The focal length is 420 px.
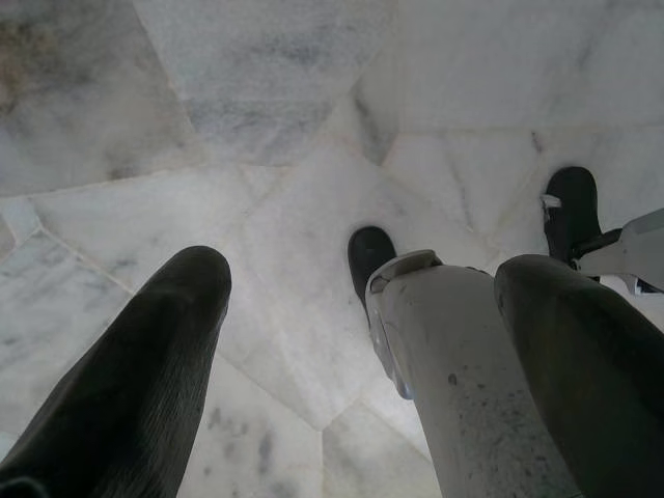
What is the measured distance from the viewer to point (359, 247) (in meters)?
0.601

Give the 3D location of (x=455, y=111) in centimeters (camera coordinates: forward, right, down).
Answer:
(59.1, 17.0, -19.3)

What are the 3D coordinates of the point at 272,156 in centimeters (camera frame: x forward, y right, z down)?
(60.2, -8.9, -13.2)

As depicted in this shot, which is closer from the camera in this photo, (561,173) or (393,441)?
(561,173)

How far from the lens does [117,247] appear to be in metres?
0.627

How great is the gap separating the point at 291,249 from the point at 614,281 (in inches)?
18.24

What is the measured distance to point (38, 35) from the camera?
1.909ft

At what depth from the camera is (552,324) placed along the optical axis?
3.15 inches

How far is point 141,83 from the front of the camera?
0.589 metres

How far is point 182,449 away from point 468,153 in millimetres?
595

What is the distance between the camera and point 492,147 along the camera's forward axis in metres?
0.598

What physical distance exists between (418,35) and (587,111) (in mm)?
261

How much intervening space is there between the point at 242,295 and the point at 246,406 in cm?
17.7

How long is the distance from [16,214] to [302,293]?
442 millimetres

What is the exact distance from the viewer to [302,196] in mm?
611

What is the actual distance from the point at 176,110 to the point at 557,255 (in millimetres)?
572

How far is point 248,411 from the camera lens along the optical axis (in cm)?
65.7

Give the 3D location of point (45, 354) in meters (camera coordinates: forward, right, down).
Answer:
(0.656, -0.454, 0.165)

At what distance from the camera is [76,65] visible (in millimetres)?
587

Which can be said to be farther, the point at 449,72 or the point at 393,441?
the point at 393,441

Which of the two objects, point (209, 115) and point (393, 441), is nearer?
point (209, 115)
